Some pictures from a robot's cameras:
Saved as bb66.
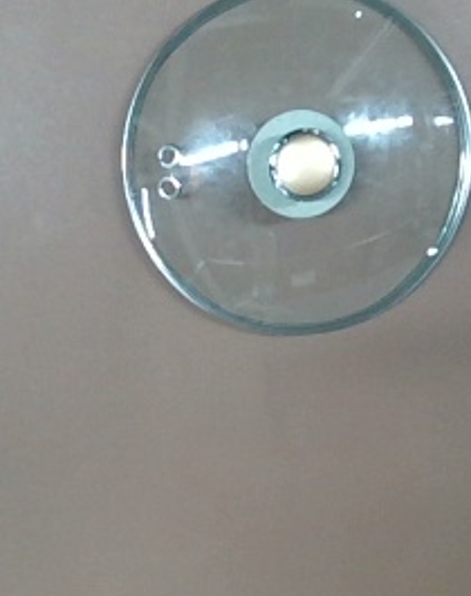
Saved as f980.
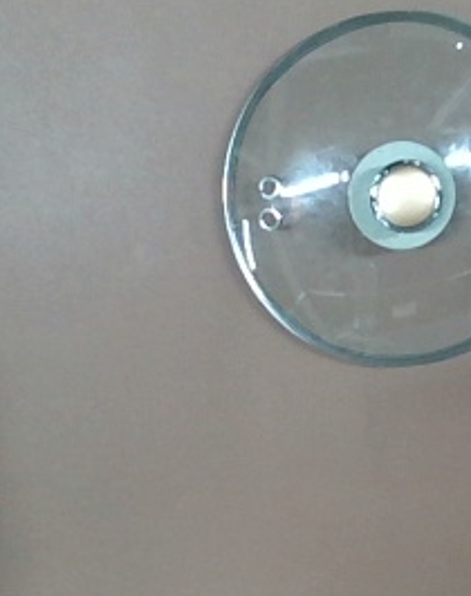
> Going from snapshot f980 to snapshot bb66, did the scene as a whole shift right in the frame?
No
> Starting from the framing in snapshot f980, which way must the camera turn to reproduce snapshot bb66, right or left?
Right
